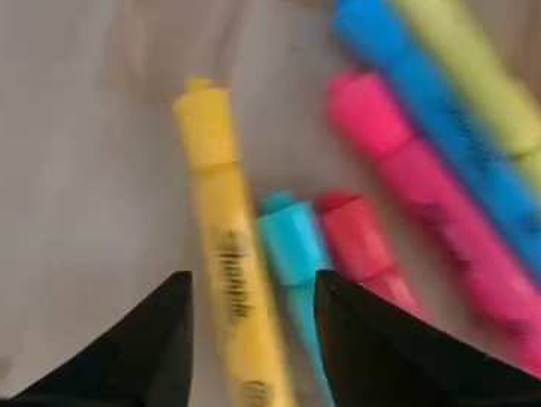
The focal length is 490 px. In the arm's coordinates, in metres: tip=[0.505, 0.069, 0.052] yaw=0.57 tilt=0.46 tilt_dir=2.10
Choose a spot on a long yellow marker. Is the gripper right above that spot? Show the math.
Long yellow marker: at (241, 294)
Where the gripper would land: (249, 289)
Gap right in the image ≈ -0.003 m
Gap up in the image ≈ -0.001 m
Image right, in the arm's axes = (cos(yaw), sin(yaw)) = (cos(0.57), sin(0.57)) = (0.842, 0.540)
Image up, in the arm's axes = (-sin(yaw), cos(yaw)) = (-0.540, 0.842)
Move = gap right × image right + gap up × image up = -0.003 × (0.842, 0.540) + (-0.001) × (-0.540, 0.842) = (-0.002, -0.002) m
Target = tip + move = (0.505, 0.069) + (-0.002, -0.002) = (0.503, 0.067) m
Length of the move = √((-0.002)² + (-0.002)²) = 0.003 m
Lined up (within 0.02 m)? 0.003 < 0.02, so yes
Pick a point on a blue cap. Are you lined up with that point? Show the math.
Blue cap: at (290, 232)
Where the gripper would land: (249, 289)
Gap right in the image ≈ 0.013 m
Gap up in the image ≈ 0.018 m
Image right, in the arm's axes = (cos(yaw), sin(yaw)) = (cos(0.57), sin(0.57)) = (0.842, 0.540)
Image up, in the arm's axes = (-sin(yaw), cos(yaw)) = (-0.540, 0.842)
Move = gap right × image right + gap up × image up = 0.013 × (0.842, 0.540) + 0.018 × (-0.540, 0.842) = (0.001, 0.022) m
Target = tip + move = (0.505, 0.069) + (0.001, 0.022) = (0.506, 0.091) m
Length of the move = √(0.001² + 0.022²) = 0.022 m
Lined up (within 0.02 m)? 0.022 ≥ 0.02, so no
